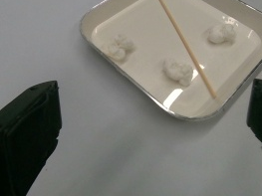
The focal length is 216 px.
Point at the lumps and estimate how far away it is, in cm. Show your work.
Position in the image: (177, 71)
Opposite edges: (164, 69), (191, 75)
Apparent size = √((191 - 164)² + (75 - 69)²) = 28 px
Real size ≈ 2.3 cm
Distance from the camera = focal length × real size / apparent size = 216 × 2.3 / 28 = 17.7 cm
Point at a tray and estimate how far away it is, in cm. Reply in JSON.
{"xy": [144, 21], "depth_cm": 22.8}
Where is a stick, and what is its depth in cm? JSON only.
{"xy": [184, 44], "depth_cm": 21.0}
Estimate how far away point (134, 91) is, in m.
0.18
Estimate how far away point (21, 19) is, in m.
0.23
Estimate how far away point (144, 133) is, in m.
0.16
